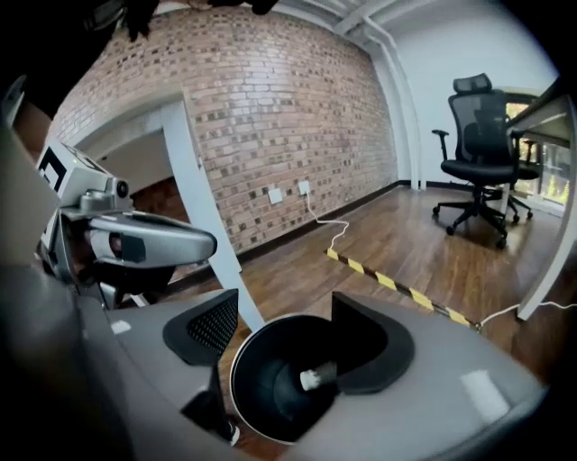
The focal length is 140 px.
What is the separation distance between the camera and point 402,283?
445 millimetres

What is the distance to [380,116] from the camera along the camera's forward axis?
1.292 metres

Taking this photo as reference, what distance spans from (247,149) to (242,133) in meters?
0.102

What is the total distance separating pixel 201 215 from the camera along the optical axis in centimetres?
24.6

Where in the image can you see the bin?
[270,396]

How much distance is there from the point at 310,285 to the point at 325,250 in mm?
285

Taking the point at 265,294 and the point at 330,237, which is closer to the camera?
the point at 265,294

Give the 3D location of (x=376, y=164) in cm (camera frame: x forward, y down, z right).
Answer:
(138.9, -74.1, 107.7)

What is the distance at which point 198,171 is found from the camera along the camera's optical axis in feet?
0.744

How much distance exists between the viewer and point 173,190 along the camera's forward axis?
2.017 feet

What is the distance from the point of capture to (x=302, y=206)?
1023mm

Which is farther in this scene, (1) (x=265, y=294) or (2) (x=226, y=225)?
(2) (x=226, y=225)

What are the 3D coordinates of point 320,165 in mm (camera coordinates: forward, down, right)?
(1020, -484, 268)

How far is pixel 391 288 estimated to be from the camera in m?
0.445

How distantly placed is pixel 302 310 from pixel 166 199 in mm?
882

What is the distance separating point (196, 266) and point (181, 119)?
2.683 feet

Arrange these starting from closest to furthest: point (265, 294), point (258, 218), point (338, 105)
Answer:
point (265, 294), point (258, 218), point (338, 105)

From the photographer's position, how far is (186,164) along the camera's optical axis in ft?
0.690
